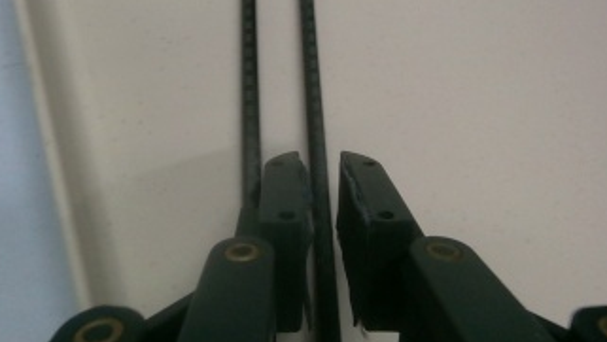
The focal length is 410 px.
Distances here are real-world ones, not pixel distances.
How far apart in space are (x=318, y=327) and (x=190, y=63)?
8.2 centimetres

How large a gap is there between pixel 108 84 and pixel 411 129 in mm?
96

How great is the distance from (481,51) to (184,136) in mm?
121

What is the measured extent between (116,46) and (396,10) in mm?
101

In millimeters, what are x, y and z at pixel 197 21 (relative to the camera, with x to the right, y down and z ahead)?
(-33, -47, 126)

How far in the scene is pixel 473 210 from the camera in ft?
0.455

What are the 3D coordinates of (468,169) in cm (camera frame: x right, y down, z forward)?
(5.6, -0.1, 14.3)

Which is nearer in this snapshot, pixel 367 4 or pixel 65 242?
pixel 65 242

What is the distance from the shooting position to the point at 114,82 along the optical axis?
11.1 cm

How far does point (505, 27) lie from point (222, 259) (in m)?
0.162

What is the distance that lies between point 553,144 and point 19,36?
0.601 feet

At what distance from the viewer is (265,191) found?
0.083m

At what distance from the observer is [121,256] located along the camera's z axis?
0.322 feet

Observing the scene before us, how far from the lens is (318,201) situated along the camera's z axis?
3.84 inches

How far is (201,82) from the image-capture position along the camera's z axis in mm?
120

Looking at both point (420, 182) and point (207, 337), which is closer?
point (207, 337)

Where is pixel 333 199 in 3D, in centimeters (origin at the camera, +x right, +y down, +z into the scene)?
(0.7, 0.7, 10.1)

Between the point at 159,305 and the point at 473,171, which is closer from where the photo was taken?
the point at 159,305

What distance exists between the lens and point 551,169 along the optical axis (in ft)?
0.513

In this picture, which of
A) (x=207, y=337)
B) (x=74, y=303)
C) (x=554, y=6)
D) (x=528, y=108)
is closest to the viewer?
(x=207, y=337)

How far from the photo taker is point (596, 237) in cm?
15.3

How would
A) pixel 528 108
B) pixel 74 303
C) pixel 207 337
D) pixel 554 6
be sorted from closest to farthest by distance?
1. pixel 207 337
2. pixel 74 303
3. pixel 528 108
4. pixel 554 6

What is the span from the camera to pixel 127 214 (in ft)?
0.333
